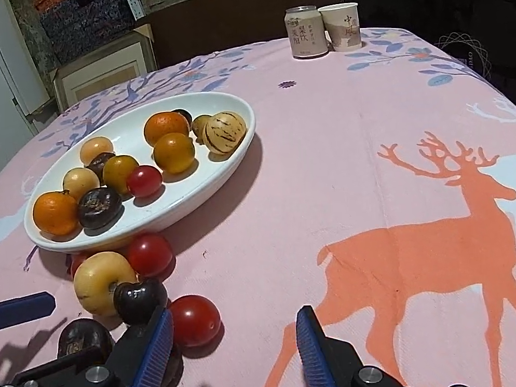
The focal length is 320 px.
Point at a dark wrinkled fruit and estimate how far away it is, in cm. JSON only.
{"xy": [99, 206], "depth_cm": 25.8}
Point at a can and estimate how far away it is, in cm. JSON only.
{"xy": [304, 23], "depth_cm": 43.5}
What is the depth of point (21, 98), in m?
1.292
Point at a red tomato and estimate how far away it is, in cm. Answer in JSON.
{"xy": [197, 323], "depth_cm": 15.9}
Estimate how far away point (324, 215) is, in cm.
21.5
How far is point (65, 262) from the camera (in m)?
0.261
